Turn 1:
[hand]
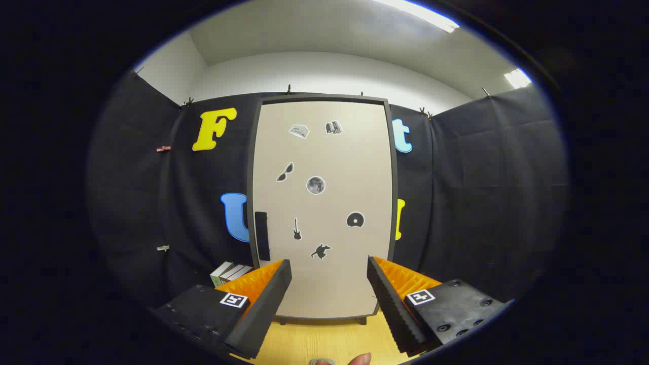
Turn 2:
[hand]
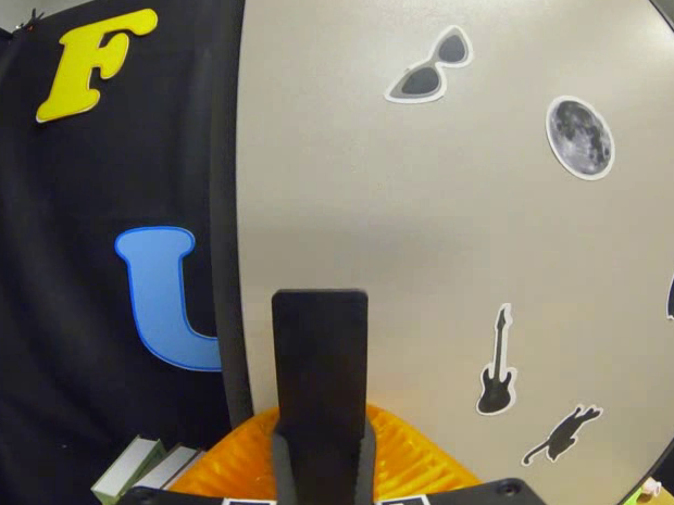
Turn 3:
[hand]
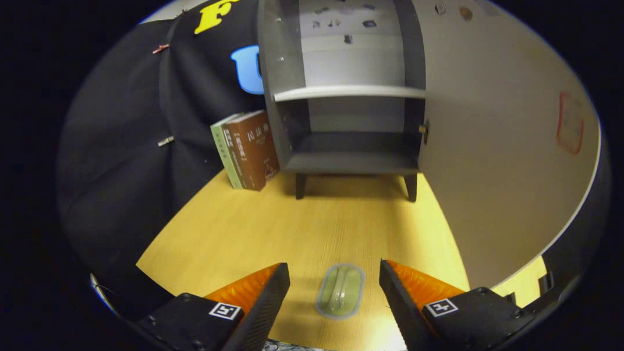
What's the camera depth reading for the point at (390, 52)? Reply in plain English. It's about 0.46 m away.
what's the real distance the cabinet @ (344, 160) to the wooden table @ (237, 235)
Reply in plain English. I get 0.36 m.
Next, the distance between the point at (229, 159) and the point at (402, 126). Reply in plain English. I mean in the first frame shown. About 1.08 m apart.
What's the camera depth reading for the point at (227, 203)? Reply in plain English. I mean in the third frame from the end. Estimated at 0.81 m.
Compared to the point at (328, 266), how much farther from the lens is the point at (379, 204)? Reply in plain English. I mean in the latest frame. Close to 0.14 m.
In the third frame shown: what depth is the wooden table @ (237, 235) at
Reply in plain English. The depth is 0.45 m.
